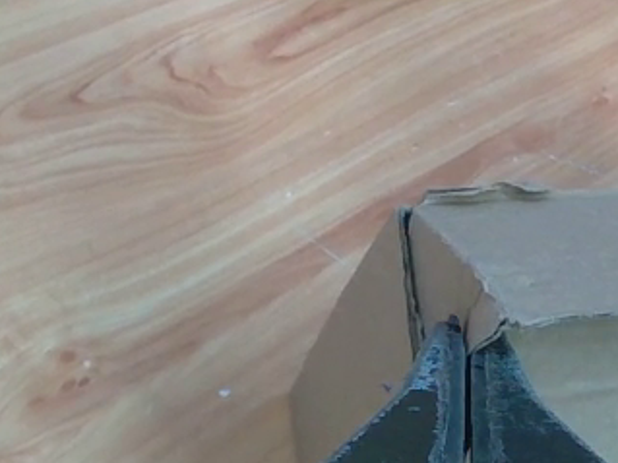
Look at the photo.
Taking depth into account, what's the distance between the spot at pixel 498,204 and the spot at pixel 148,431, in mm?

202 mm

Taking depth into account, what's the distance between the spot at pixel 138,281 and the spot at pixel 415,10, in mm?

190 mm

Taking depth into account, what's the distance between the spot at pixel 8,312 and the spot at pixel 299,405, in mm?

114 mm

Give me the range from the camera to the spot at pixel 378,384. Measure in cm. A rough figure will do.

19 cm

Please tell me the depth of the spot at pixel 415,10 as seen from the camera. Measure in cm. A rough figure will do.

42 cm

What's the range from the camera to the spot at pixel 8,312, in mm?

337 mm

